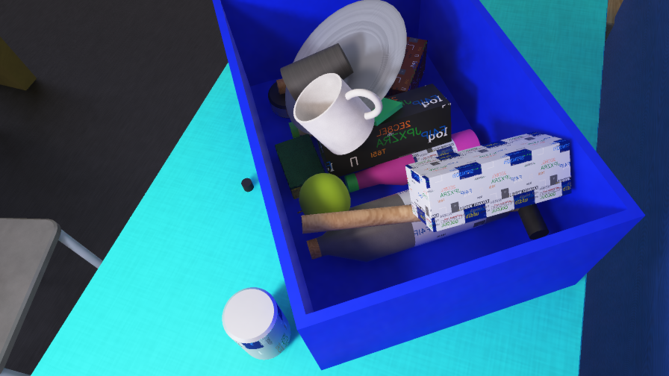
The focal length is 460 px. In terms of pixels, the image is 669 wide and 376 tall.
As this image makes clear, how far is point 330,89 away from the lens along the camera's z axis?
2.200 ft

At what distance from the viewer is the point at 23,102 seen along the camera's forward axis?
2.246 metres

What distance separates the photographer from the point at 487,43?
0.712 meters

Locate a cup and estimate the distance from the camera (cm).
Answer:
(315, 69), 71.0 cm

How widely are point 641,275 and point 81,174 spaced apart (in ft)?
6.615

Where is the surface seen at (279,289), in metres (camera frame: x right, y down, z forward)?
(-0.087, 0.160, 0.735)

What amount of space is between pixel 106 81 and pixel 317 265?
1983 mm

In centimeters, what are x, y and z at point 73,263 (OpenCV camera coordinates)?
(-98.9, 28.7, 175.8)

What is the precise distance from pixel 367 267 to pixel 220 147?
0.377m

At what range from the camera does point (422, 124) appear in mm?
739

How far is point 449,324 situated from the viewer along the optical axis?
66.5 centimetres

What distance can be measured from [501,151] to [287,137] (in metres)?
0.433

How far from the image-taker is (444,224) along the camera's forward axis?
1.870ft

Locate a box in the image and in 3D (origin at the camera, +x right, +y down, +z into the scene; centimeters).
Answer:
(489, 180), at (18.9, -1.0, 56.5)

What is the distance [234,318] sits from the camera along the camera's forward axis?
60.4cm

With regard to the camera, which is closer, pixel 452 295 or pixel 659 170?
pixel 452 295

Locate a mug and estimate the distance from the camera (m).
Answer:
(340,117), 0.613 m

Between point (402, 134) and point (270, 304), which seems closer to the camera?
point (270, 304)

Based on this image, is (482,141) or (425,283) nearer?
(425,283)

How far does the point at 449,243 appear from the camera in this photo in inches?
29.41
